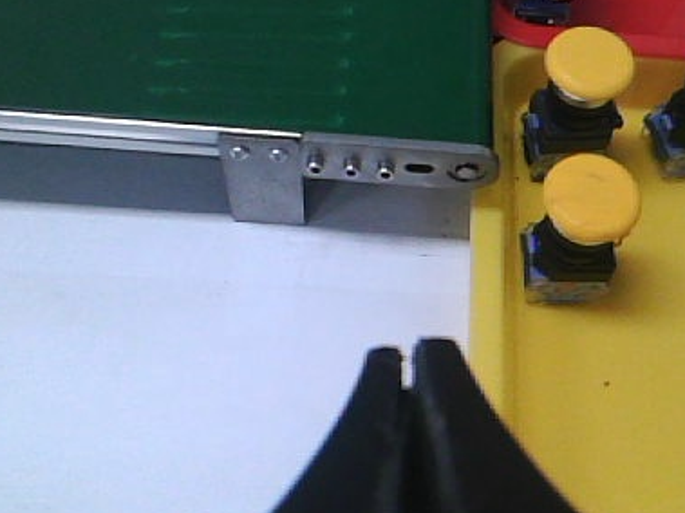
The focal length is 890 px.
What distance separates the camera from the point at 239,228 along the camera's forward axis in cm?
41.4

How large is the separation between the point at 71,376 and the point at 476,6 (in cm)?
23.2

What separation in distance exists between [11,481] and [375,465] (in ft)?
1.025

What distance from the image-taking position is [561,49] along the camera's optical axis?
0.364 meters

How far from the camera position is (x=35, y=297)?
399 mm

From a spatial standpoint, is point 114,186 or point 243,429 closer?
point 243,429

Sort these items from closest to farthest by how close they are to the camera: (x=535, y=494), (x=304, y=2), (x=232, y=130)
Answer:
(x=535, y=494) → (x=232, y=130) → (x=304, y=2)

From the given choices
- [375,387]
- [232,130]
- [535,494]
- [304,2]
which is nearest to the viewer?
[535,494]

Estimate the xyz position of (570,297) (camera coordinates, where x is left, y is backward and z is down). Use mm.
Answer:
(-99, -384, 18)

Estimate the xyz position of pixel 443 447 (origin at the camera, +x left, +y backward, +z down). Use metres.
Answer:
(-0.010, -0.088, 0.018)

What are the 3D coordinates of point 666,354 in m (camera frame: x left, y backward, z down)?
(-0.139, -0.381, 0.042)

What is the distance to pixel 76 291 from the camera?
0.400m

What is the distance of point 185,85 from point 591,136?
7.00 inches

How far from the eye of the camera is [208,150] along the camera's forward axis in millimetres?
367

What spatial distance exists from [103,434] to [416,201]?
168mm

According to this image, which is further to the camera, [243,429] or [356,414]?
[243,429]

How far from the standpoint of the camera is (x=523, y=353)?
382mm

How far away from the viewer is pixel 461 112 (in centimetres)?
35.7

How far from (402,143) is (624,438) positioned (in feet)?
0.493

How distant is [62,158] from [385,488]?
38.1cm

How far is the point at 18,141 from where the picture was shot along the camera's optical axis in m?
0.372

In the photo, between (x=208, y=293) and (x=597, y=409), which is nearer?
(x=597, y=409)

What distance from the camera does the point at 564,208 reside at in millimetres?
331
